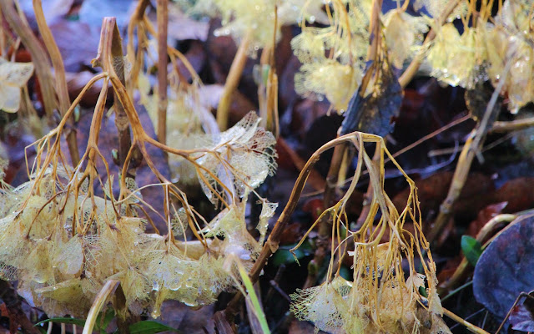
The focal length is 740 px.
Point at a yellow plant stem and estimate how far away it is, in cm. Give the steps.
Pixel: (466, 161)
Edges: (431, 241), (510, 61)
Apparent size = sqrt((510 - 431)**2 + (241 - 61)**2) = 197 px
Physical size ~ 16.3 cm
Depth = focal length * physical size / apparent size = 740 * 16.3 / 197 = 61.2 cm
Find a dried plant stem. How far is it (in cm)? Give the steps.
Pixel: (287, 214)
Edges: (227, 316), (355, 132)
Apparent size = sqrt((355 - 227)**2 + (316 - 132)**2) = 224 px
Physical size ~ 14.1 cm
Depth = focal length * physical size / apparent size = 740 * 14.1 / 224 = 46.6 cm
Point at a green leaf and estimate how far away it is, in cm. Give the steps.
Pixel: (64, 321)
Edges: (36, 323), (84, 321)
Apparent size = sqrt((84 - 36)**2 + (323 - 321)**2) = 48 px
Physical size ~ 3.2 cm
Depth = focal length * physical size / apparent size = 740 * 3.2 / 48 = 49.3 cm
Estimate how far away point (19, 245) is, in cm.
44.8
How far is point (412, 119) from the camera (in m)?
0.770
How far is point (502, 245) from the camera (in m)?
0.542
